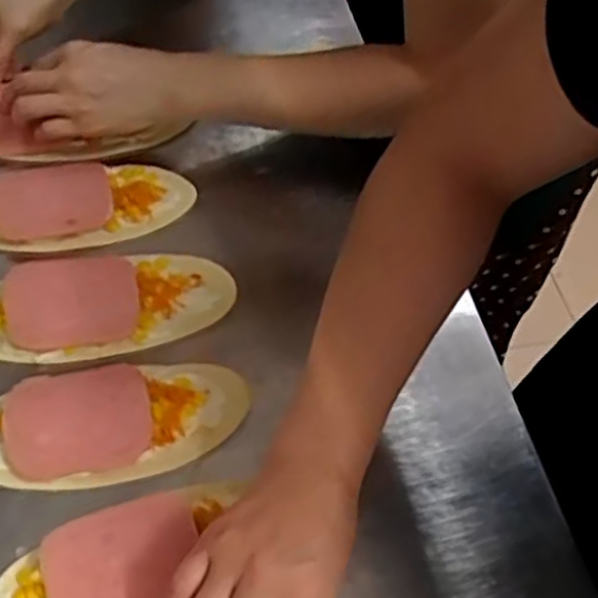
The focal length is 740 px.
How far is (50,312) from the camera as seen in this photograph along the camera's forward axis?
52.9 cm

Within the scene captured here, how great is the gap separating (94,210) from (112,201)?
0.65 inches

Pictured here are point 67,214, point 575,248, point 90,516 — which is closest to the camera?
point 90,516

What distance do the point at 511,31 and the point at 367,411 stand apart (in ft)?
0.68

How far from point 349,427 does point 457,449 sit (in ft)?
0.45

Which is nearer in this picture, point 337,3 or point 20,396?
point 20,396

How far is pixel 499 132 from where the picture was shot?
377mm

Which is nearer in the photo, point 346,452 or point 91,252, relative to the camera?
point 346,452

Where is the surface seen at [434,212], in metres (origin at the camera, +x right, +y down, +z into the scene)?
(0.071, -0.045, 0.401)

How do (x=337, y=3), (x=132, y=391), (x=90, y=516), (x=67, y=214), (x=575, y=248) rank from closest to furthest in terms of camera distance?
1. (x=90, y=516)
2. (x=132, y=391)
3. (x=67, y=214)
4. (x=337, y=3)
5. (x=575, y=248)

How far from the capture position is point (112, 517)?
450mm

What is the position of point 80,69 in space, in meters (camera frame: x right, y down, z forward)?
(-0.171, -0.179, 0.579)

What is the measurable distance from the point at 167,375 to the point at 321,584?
0.662ft

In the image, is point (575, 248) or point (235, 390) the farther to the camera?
point (575, 248)

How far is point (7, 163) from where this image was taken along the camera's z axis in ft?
2.06

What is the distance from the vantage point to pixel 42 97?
0.59 m

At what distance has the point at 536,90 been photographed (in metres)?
0.36

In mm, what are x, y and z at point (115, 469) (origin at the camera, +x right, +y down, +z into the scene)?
(-121, 112, 478)

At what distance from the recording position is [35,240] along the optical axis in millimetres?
577

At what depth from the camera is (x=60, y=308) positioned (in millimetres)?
532

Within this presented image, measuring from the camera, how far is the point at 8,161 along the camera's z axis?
2.057ft

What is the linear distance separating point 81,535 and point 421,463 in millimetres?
233

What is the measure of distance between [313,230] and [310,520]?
0.30 metres
